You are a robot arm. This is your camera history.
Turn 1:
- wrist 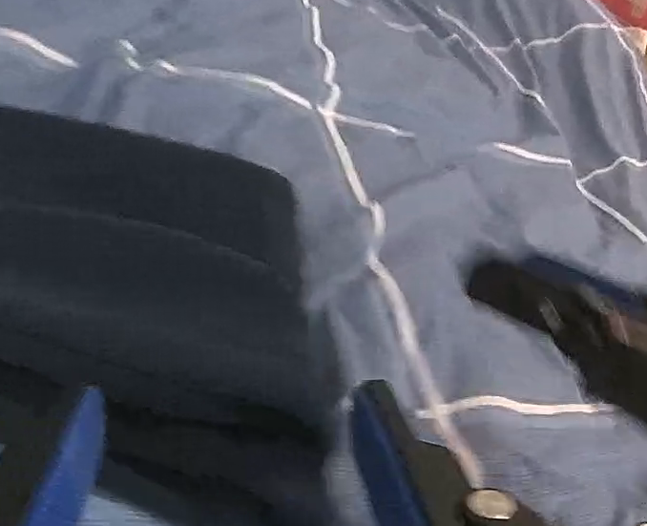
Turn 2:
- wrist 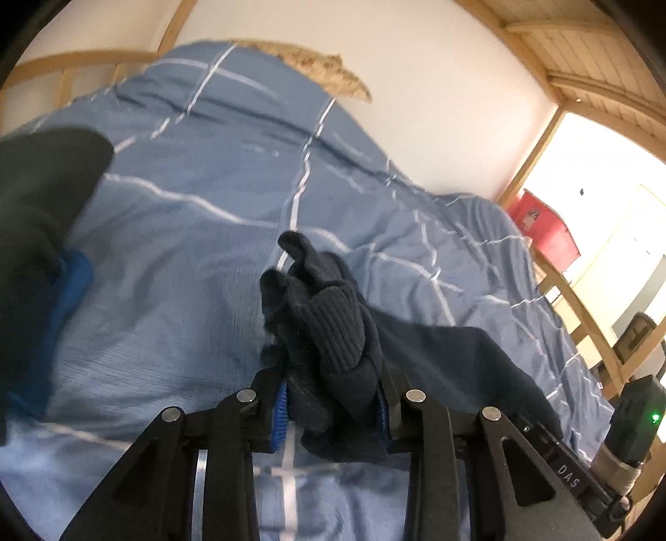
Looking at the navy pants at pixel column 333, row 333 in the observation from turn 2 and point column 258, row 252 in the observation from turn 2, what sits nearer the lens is the navy pants at pixel column 333, row 333 in the observation from turn 2.
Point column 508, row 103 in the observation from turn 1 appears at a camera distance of 0.678 m.
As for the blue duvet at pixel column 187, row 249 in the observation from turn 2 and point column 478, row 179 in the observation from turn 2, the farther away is point column 478, row 179 in the observation from turn 2.
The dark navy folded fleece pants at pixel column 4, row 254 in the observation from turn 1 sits 0.181 m from the camera.
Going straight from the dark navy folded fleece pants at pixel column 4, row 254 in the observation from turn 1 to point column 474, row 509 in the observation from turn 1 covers 0.171 m.
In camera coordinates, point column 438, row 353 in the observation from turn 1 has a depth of 0.304 m.
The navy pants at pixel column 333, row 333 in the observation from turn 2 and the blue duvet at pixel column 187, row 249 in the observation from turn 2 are 0.209 m apart.
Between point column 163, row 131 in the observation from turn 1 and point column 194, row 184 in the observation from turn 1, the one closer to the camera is point column 194, row 184 in the observation from turn 1.
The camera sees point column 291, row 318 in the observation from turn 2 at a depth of 0.099 m.
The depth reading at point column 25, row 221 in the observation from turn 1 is 0.193 m.
